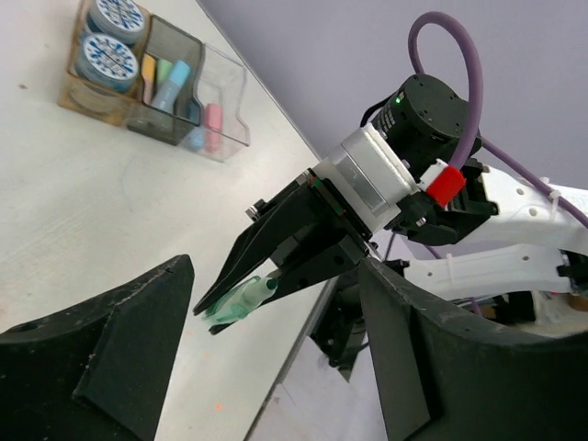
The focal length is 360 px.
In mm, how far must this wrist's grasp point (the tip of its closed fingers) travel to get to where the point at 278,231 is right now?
90

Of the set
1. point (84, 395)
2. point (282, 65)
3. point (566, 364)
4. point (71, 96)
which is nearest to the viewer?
point (566, 364)

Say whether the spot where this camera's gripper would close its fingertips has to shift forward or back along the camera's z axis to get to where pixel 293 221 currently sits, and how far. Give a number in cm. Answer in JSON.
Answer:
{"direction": "forward", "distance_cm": 8.2}

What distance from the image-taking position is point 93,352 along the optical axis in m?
0.077

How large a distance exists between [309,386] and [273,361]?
0.248 ft

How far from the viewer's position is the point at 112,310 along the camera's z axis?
0.290 ft

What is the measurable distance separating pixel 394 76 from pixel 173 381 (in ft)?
2.006

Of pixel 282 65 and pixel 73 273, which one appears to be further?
pixel 282 65

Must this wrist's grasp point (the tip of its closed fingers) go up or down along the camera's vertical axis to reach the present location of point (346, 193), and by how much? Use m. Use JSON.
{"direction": "up", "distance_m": 0.036}

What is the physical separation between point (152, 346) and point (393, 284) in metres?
0.075

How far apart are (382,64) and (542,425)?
2.304 ft

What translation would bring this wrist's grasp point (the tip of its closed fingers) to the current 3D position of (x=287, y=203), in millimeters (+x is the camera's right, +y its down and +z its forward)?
(5, -30, 78)

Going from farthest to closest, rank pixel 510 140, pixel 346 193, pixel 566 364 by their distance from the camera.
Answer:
pixel 510 140
pixel 346 193
pixel 566 364

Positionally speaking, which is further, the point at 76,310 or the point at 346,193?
the point at 346,193

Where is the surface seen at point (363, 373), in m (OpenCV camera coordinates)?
(0.134, 0.262, 0.631)

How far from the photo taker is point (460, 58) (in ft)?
1.965

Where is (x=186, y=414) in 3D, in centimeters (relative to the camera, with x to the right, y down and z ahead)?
(-11.5, 21.7, 40.7)

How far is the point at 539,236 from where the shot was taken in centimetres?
34.4

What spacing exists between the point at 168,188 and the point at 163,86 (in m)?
0.148

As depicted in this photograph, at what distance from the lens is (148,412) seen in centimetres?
10.7

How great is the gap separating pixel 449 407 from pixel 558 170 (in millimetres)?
736

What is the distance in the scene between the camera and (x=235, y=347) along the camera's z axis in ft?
1.570

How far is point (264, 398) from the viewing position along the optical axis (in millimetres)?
480

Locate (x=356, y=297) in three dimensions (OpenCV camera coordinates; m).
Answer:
(0.116, 0.123, 0.605)

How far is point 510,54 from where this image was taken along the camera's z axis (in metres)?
0.569

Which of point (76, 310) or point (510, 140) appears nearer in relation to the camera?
point (76, 310)

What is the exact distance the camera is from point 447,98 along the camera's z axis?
250 millimetres
